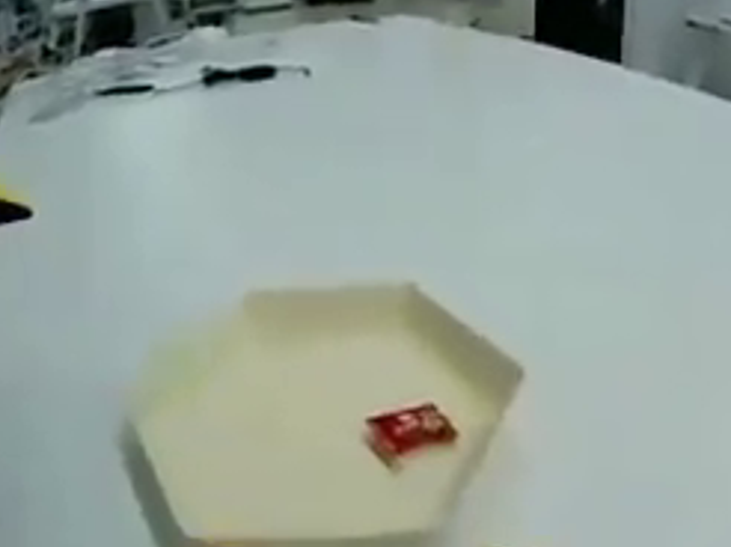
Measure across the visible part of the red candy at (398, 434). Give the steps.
Real size ≈ 4.1 cm
Opposite edges: (372, 445), (444, 416)
Size in pixels = √((444 − 372)² + (445 − 416)²) = 78 px
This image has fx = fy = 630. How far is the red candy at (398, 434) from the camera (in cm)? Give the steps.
Depth = focal length × real size / size in pixels = 630 × 4.1 / 78 = 33.1 cm
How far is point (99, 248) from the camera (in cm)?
53.8
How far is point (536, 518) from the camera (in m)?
0.293
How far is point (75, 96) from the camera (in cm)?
105.4
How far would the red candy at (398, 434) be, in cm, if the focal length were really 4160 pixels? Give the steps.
Depth = focal length × real size / size in pixels = 4160 × 4.1 / 78 = 218.7 cm
